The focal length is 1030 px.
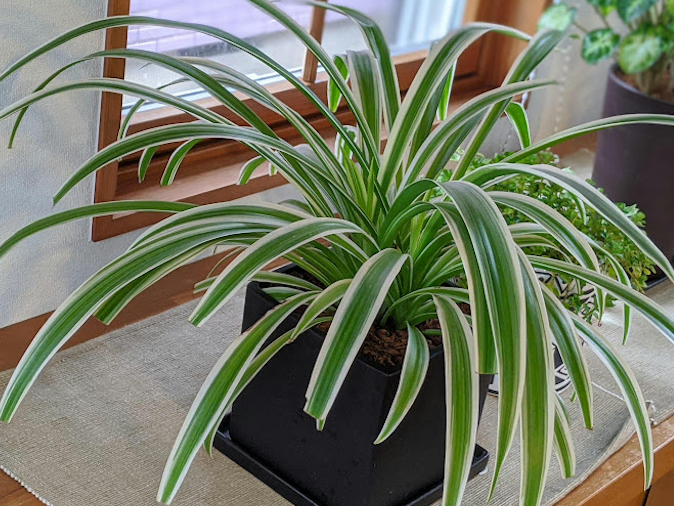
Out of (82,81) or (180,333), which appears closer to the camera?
(82,81)

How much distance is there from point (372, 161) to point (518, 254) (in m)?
0.19

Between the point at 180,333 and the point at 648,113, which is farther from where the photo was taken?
the point at 648,113

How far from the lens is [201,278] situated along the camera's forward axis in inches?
52.4

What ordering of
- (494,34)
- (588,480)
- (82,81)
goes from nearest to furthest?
(82,81)
(588,480)
(494,34)

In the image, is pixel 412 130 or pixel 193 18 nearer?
pixel 412 130

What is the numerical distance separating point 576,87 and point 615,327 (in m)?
0.65

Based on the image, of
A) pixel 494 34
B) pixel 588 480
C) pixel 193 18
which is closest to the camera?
pixel 588 480

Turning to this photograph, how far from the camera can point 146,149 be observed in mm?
967

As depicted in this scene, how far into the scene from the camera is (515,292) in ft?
2.25

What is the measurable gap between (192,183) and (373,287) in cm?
60

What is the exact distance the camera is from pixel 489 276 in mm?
691

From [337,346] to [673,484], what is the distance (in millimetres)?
690

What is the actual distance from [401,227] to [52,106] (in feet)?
1.42

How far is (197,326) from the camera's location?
68cm

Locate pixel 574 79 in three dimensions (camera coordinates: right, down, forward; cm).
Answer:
(43, -31, 186)

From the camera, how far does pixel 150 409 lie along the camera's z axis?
1075mm

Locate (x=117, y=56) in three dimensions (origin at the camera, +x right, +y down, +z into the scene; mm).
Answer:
(-185, -166, 870)

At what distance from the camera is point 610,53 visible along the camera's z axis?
1.56 m

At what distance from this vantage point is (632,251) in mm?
1125

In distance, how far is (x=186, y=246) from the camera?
2.59 feet

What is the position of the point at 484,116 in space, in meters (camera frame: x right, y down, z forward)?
(0.14, -0.13, 0.97)

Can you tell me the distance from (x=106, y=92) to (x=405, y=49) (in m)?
0.75
